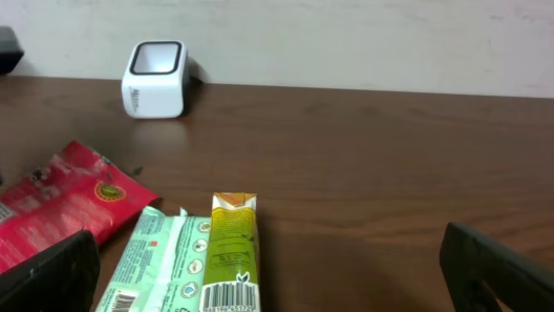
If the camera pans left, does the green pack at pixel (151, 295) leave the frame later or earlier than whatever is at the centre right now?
later

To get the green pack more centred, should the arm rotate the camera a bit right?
no

